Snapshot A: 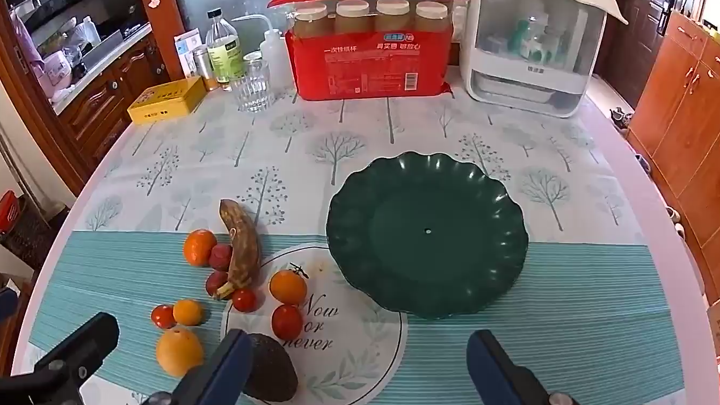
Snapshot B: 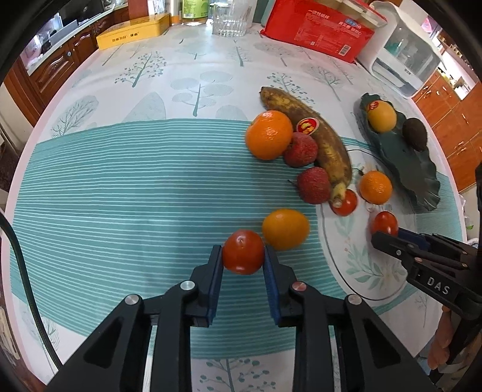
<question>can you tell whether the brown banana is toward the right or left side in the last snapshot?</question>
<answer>right</answer>
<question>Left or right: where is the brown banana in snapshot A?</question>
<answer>left</answer>
